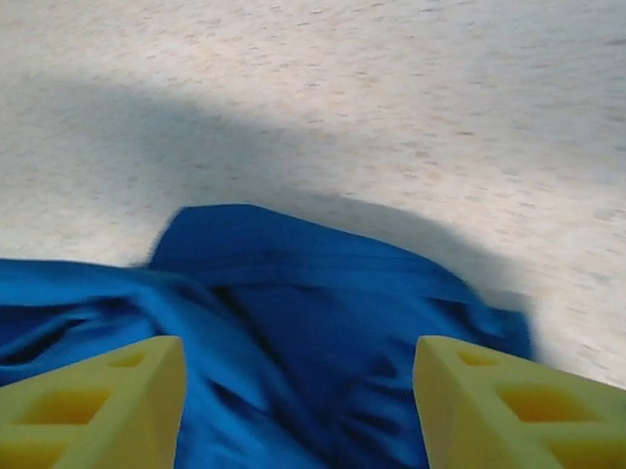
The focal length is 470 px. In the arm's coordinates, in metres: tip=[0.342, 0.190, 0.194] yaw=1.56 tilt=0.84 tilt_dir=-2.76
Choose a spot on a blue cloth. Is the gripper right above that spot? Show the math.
Blue cloth: pixel (299, 318)
Spot straight below the gripper: (434, 340)
Error right in the image ≈ -0.064 m
Error up in the image ≈ 0.012 m
Image right, in the arm's axes = (cos(yaw), sin(yaw)) = (cos(1.56), sin(1.56)) = (0.011, 1.000)
Image up, in the arm's axes = (-sin(yaw), cos(yaw)) = (-1.000, 0.011)
Move = error right × image right + error up × image up = -0.064 × (0.011, 1.000) + 0.012 × (-1.000, 0.011) = (-0.013, -0.064) m
New position = tip + move = (0.342, 0.190) + (-0.013, -0.064) = (0.329, 0.126) m
Length of the move = √((-0.013)² + (-0.064)²) = 0.065 m
Lined up (within 0.02 m)? 0.065 ≥ 0.02, so no
